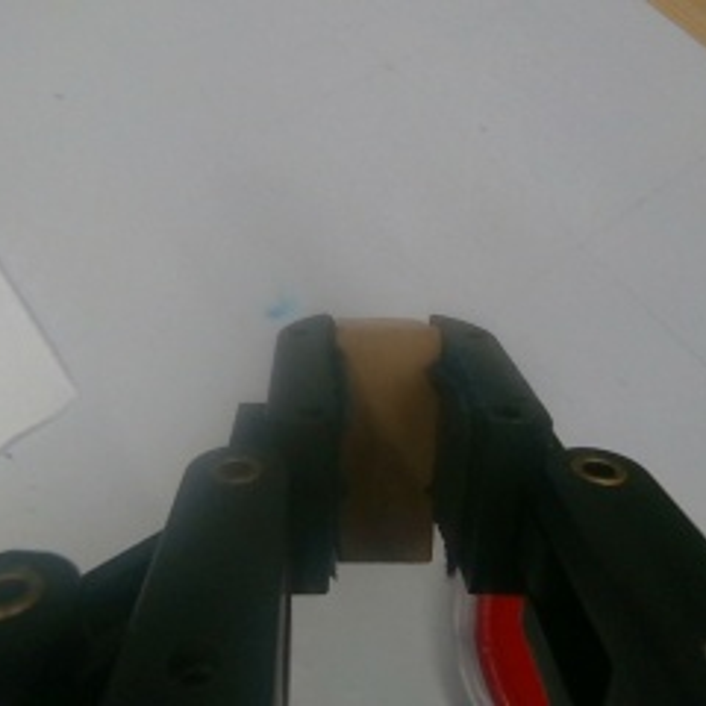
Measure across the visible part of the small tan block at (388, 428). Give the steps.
True size: about 4.0 cm
Edge pixels: (388, 319), (388, 560)
Size in the image = 560 - 319 = 241 px
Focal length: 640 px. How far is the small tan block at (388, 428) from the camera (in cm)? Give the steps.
Distance from the camera = focal length * true size / size in the image = 640 * 4.0 / 241 = 10.6 cm
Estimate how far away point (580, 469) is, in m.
0.073
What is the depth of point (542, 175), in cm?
27.3
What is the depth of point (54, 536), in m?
0.188
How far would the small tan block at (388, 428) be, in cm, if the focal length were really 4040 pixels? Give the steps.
Distance from the camera = focal length * true size / size in the image = 4040 * 4.0 / 241 = 67.1 cm
